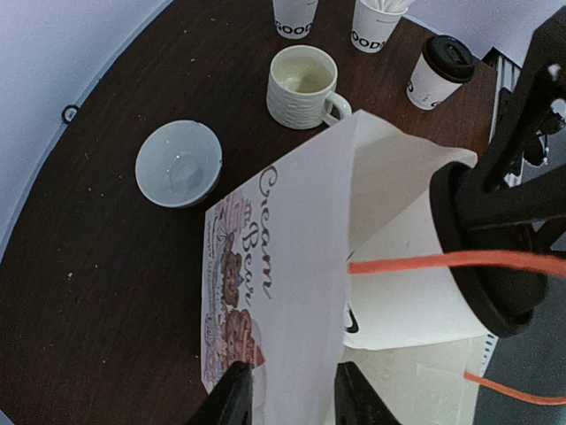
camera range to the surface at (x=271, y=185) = 6 inches
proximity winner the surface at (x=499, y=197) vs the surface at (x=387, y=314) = the surface at (x=499, y=197)
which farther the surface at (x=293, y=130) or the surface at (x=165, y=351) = the surface at (x=293, y=130)
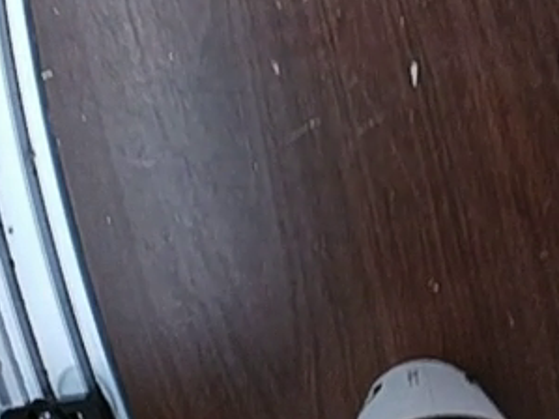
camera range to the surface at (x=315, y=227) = 12 inches
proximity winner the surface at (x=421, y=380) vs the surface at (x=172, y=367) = the surface at (x=421, y=380)
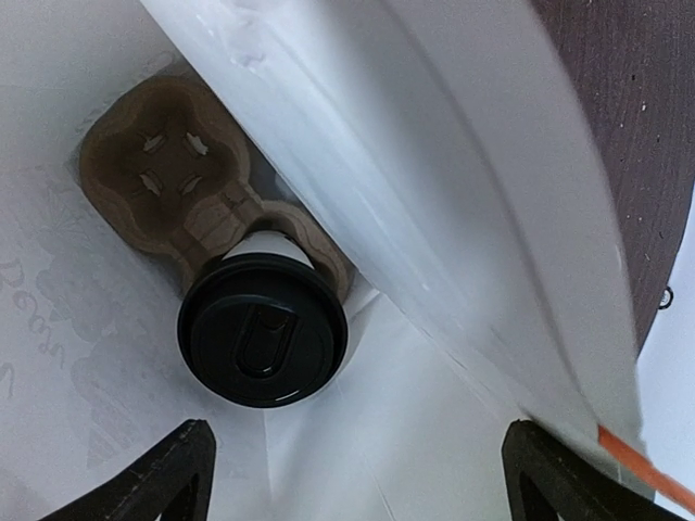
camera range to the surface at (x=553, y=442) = 3 inches
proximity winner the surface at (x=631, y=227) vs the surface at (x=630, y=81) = the surface at (x=630, y=81)
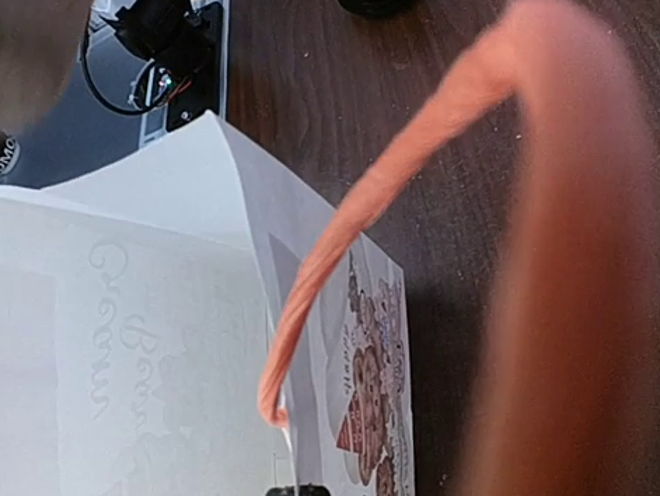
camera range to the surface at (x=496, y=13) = 16 inches
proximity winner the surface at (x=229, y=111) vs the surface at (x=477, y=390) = the surface at (x=477, y=390)
